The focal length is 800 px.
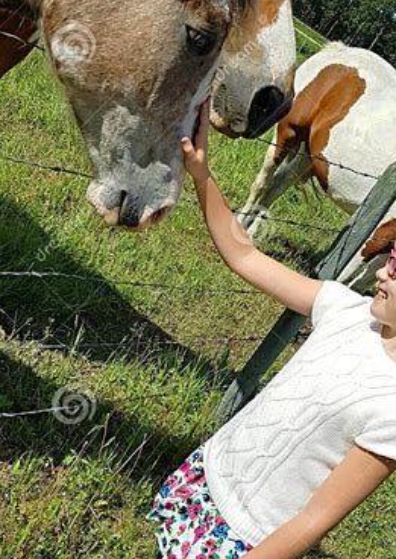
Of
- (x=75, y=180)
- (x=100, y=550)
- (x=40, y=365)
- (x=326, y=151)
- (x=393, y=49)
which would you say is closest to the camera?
(x=100, y=550)

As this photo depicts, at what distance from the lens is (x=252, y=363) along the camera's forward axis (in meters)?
3.45

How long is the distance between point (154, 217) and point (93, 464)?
1200 mm

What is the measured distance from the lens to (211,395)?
389cm

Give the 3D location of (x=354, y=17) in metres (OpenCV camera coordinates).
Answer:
(7.74, -12.97, 40.82)

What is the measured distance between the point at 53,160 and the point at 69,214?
1.08 metres

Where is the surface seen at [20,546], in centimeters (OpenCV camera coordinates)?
(-59, 89, 258)

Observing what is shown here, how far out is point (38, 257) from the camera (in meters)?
4.26

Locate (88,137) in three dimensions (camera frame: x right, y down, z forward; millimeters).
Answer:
(-320, -414, 2345)

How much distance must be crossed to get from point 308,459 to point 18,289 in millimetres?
2424

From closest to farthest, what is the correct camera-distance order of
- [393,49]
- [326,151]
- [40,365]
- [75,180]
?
[40,365], [75,180], [326,151], [393,49]

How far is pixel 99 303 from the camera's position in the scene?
15.2 feet

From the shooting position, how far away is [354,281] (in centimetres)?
596

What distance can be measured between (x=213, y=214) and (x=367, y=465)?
36.3 inches

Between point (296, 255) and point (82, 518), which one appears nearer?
point (82, 518)

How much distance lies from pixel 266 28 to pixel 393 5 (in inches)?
1622

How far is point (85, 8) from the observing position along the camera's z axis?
2133mm

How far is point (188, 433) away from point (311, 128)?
445 cm

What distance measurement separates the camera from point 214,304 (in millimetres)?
5741

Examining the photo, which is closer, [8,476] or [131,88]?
[131,88]

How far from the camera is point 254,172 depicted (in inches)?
400

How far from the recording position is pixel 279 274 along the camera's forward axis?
2462 mm
